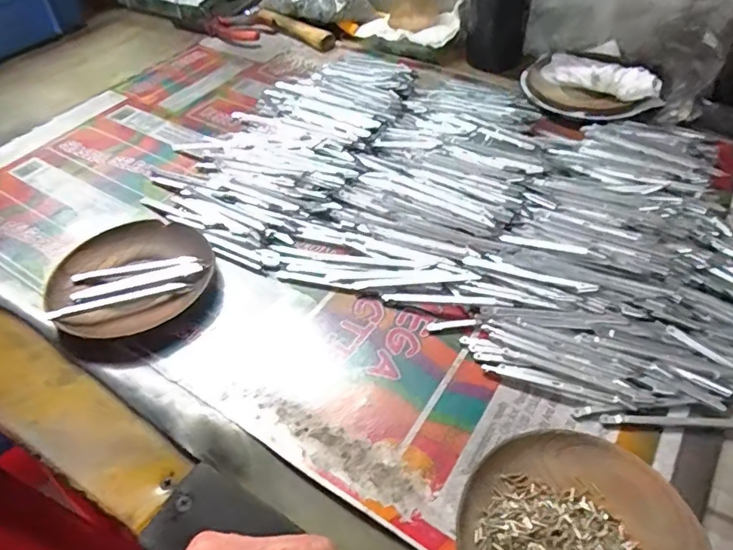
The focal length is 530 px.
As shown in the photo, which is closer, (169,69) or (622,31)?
(622,31)

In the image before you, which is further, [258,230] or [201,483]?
[258,230]

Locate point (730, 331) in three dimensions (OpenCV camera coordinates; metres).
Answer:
(0.234, 0.036, 0.339)

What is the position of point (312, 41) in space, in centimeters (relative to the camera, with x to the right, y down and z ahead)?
(-6.5, -27.9, 62.7)

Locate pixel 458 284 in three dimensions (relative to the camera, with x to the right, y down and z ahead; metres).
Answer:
(0.065, 0.007, 0.371)

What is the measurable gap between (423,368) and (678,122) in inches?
14.63

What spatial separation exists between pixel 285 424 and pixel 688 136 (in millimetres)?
441

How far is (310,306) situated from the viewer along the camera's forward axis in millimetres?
378

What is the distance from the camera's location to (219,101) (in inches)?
22.51

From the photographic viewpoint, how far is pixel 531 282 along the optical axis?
1.186 ft

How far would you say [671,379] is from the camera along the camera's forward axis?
1.041ft

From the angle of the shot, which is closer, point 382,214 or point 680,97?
point 382,214

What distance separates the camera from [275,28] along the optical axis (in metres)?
0.666

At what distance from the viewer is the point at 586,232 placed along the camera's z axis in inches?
14.42

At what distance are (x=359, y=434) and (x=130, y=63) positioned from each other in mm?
529

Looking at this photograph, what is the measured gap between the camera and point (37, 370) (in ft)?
1.129

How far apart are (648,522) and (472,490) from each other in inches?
3.49

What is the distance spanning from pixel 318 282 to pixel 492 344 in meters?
0.132

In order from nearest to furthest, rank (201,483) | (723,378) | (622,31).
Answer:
(201,483) < (723,378) < (622,31)

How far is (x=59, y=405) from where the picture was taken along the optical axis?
330mm

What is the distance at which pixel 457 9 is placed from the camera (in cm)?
60.7

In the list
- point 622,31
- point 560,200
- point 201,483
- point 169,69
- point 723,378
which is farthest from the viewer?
point 169,69

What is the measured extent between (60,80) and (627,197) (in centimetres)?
60.7
